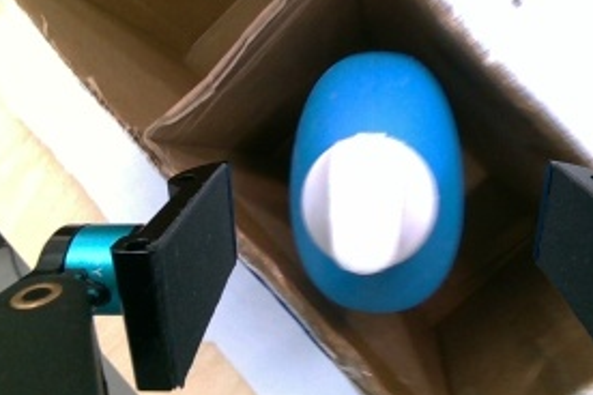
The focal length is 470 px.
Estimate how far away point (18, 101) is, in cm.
34.8
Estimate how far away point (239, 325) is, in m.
0.327
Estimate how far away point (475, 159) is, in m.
0.285
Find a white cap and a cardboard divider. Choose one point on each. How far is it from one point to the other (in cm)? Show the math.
White cap: pixel (370, 202), depth ≈ 10.2 cm
Cardboard divider: pixel (246, 86), depth ≈ 17.3 cm
Offset in the image plane ≈ 5.8 cm
Depth offset = 17.3 - 10.2 = 7.1 cm
Total distance = √(offset in the image plane² + depth offset²) = √(5.8² + 7.1²) = 9.2 cm
